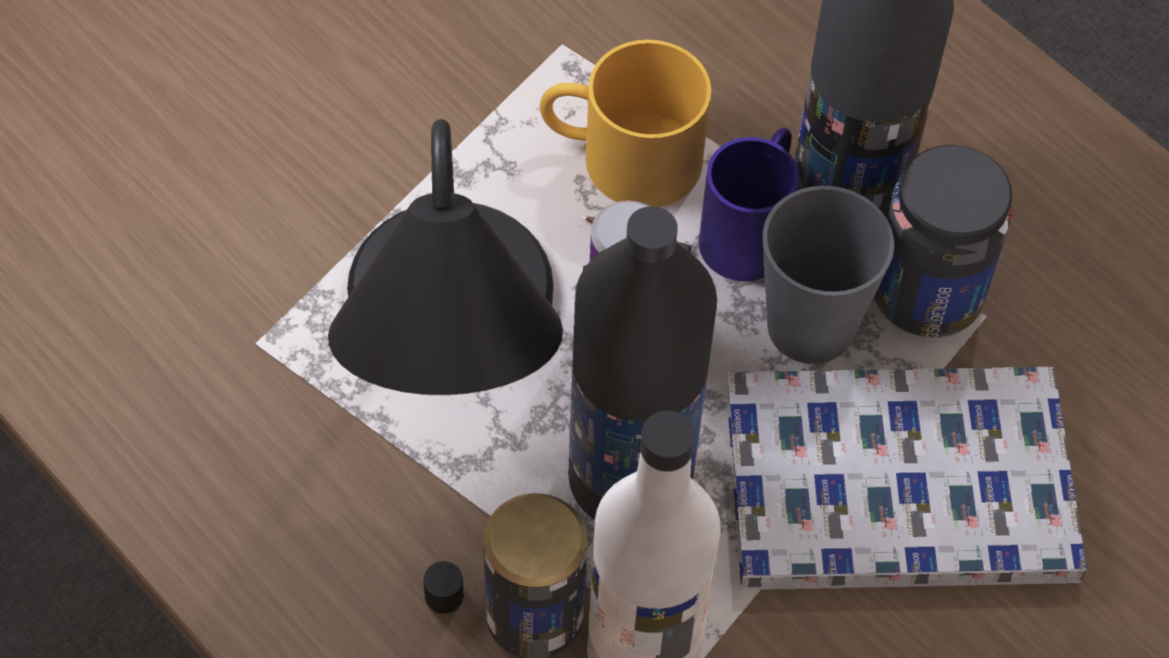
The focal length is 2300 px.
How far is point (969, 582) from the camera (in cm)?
157.7
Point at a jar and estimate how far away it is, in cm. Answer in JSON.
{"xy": [944, 239], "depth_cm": 157.7}
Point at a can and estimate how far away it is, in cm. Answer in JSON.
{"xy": [534, 575], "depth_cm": 144.5}
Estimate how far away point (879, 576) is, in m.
1.56
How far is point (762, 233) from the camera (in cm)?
165.3
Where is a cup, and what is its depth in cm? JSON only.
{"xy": [825, 259], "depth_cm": 166.9}
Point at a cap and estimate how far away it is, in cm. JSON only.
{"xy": [443, 587], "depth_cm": 154.3}
